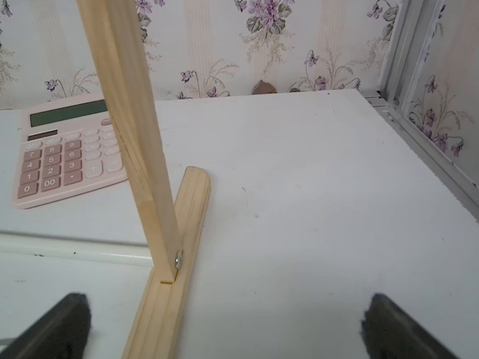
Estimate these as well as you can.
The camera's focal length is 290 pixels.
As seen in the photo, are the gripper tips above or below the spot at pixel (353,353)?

above

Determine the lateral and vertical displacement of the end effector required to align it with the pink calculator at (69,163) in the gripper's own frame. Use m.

0.169 m to the left, then 0.072 m down

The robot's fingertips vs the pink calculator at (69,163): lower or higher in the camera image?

lower

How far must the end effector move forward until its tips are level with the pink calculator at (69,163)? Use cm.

21.5 cm

